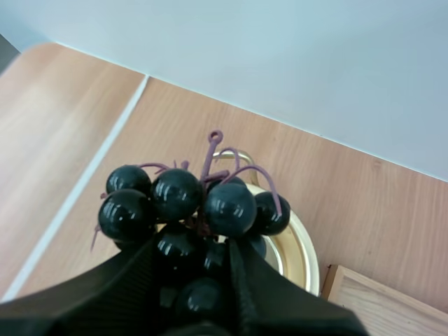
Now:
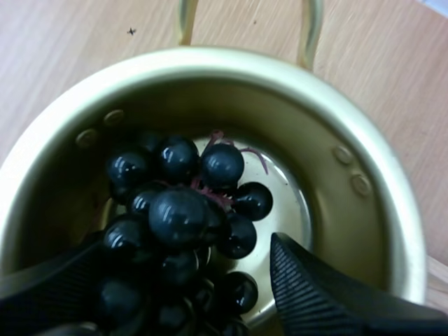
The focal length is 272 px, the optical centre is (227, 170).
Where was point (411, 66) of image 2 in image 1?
[321, 168]
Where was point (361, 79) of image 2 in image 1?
[296, 178]
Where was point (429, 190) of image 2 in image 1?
[345, 233]
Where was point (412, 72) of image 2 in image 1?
[322, 171]
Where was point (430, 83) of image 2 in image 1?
[333, 175]
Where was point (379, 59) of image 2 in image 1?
[304, 166]
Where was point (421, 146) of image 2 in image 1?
[335, 209]
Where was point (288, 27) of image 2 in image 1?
[253, 157]
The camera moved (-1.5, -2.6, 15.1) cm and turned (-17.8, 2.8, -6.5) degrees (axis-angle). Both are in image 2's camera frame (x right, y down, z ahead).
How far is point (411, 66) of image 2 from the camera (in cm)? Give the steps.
Match in image 1: (321, 168)
Lens distortion: small
With the camera's turn undone = (321, 168) rotated by (17.8, -2.8, 6.5) degrees = (315, 92)
Parallax in x = 315 − 411 = -96 px
Pixels from centre = 315 − 227 = 88 px
Depth = (focal length × move right − pixels from centre × move ahead) ÷ parallax = (272 × (-1.5) − 88 × 15.1) ÷ (-96) = (-408 − 1328.8) ÷ (-96) = -1736.8 ÷ (-96) = 18.1 cm
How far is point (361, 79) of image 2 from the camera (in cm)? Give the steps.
Match in image 1: (296, 178)
Lens distortion: small
With the camera's turn undone = (296, 178) rotated by (17.8, -2.8, 6.5) degrees = (288, 99)
Parallax in x = 288 − 361 = -73 px
Pixels from centre = 288 − 227 = 61 px
Depth = (focal length × move right − pixels from centre × move ahead) ÷ parallax = (272 × (-1.5) − 61 × 15.1) ÷ (-73) = (-408 − 921.1) ÷ (-73) = -1329.1 ÷ (-73) = 18.2 cm
